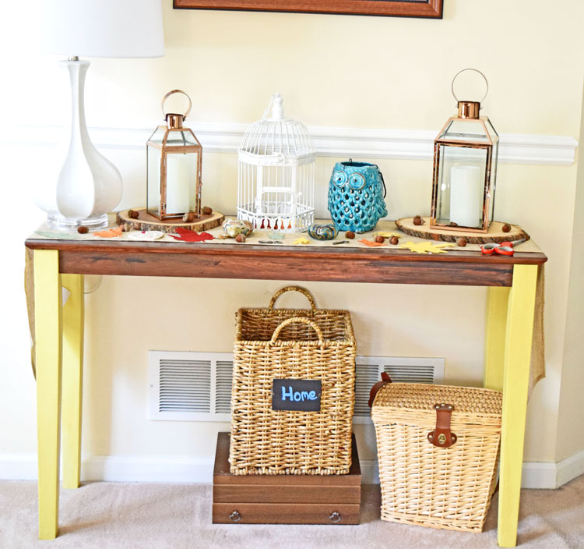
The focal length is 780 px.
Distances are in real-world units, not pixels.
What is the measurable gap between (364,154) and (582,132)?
63 cm

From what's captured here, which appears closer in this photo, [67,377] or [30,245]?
[30,245]

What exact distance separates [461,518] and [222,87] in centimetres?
137

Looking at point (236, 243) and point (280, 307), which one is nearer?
point (236, 243)

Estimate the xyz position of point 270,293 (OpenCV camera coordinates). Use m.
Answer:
(-0.06, 0.06, 2.33)

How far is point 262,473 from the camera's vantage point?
7.01ft

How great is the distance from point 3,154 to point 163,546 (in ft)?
3.84

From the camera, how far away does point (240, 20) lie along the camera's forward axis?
2.17 m

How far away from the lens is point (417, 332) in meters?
2.35

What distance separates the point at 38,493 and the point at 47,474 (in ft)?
0.47

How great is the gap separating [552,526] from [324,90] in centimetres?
138

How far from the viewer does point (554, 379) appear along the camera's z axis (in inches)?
93.7

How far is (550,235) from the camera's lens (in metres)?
2.29

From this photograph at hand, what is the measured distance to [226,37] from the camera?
7.14ft

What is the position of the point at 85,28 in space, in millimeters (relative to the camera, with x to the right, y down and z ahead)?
(-488, -580, 1851)

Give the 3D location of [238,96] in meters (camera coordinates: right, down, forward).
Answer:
(-0.15, -0.50, 2.21)

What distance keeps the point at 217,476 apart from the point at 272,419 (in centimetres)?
21

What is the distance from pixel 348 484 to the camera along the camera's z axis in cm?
214

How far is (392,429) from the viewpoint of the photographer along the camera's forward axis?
84.4 inches

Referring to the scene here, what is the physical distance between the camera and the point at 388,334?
7.72 feet
